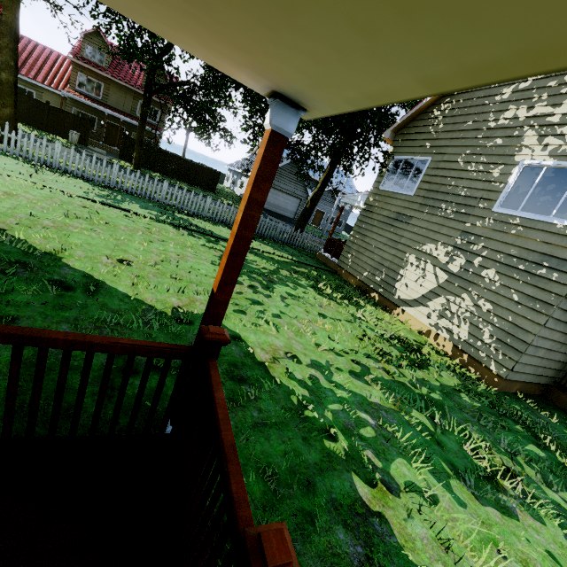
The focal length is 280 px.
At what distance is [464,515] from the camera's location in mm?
2842

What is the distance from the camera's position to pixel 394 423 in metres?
4.12

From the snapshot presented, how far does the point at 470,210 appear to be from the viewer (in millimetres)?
8438

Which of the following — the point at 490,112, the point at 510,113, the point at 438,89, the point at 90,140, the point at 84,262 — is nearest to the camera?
the point at 438,89

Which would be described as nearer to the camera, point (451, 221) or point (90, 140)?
point (451, 221)

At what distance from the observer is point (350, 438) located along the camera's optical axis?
11.4ft

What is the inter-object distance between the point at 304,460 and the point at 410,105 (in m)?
31.0

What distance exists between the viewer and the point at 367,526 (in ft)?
8.28

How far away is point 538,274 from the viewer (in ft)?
21.9

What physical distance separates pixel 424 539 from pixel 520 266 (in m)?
6.94

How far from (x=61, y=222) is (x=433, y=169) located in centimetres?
1111

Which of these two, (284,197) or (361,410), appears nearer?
(361,410)

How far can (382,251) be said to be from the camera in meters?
11.2

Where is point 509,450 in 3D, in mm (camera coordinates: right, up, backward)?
(3677, -2713, -4605)

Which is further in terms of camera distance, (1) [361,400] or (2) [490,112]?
(2) [490,112]

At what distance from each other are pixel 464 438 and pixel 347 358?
2.15m

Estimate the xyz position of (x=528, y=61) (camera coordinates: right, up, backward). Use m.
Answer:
(0.63, 0.57, -0.73)

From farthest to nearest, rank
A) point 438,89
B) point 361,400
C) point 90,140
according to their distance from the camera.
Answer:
point 90,140 > point 361,400 > point 438,89

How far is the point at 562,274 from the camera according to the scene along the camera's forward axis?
20.7 ft

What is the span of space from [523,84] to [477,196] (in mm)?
3166

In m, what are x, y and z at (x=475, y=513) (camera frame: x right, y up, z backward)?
(2.12, -2.54, -3.13)

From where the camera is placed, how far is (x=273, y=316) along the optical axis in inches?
235

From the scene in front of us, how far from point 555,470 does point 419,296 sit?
540 cm
